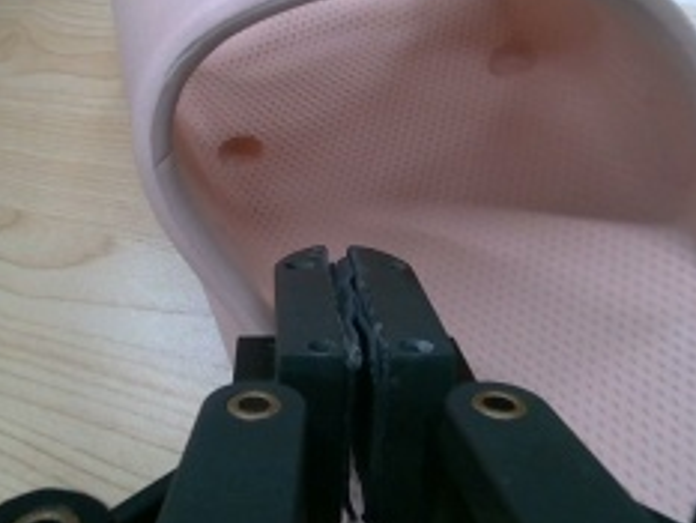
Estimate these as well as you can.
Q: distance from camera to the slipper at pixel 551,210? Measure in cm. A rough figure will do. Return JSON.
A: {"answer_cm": 15}
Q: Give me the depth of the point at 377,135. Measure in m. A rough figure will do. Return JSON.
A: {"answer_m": 0.17}
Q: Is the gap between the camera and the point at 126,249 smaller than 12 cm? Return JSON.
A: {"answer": false}
